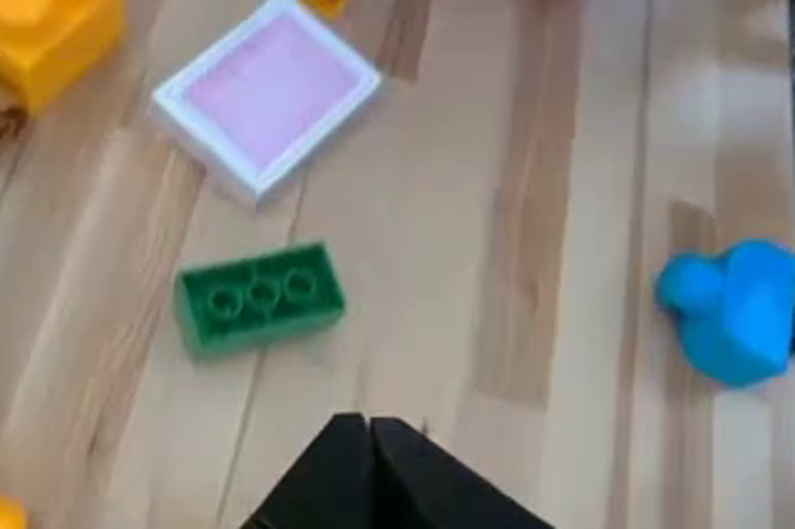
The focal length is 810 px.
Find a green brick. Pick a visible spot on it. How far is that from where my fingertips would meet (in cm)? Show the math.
Where the fingertips would meet: at (375, 456), depth: about 11.0 cm
Green brick: at (262, 301), depth: about 33.2 cm
Ahead = object depth - fingertip depth = 33.2 - 11.0 = 22.2 cm
Right of the fingertips: about -2.6 cm
Down from the fingertips: about -2.5 cm
Straight-line distance = sqrt(ahead^2 + right^2 + down^2) = sqrt(22.2^2 + (-2.6)^2 + (-2.5)^2) = 22.5 cm
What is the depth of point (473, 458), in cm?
34.7
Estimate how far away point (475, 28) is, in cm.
43.5
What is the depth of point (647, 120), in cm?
44.4
